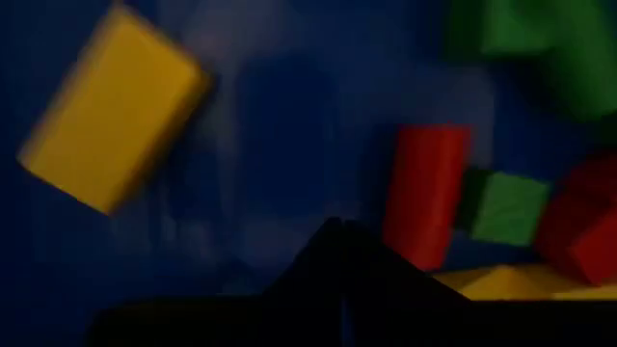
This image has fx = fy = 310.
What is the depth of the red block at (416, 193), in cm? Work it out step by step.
True span: about 2.5 cm
Endpoints: (390, 189), (457, 200)
Span in the image = sqrt((457 - 390)^2 + (200 - 189)^2) = 68 px
Distance = focal length * true span / span in the image = 310 * 2.5 / 68 = 11.4 cm
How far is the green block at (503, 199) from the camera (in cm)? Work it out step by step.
True span: about 2.7 cm
Endpoints: (495, 242), (509, 175)
Span in the image = sqrt((509 - 495)^2 + (242 - 175)^2) = 68 px
Distance = focal length * true span / span in the image = 310 * 2.7 / 68 = 12.3 cm
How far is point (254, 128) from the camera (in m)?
0.130
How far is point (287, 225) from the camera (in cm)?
14.2
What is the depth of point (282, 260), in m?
0.145
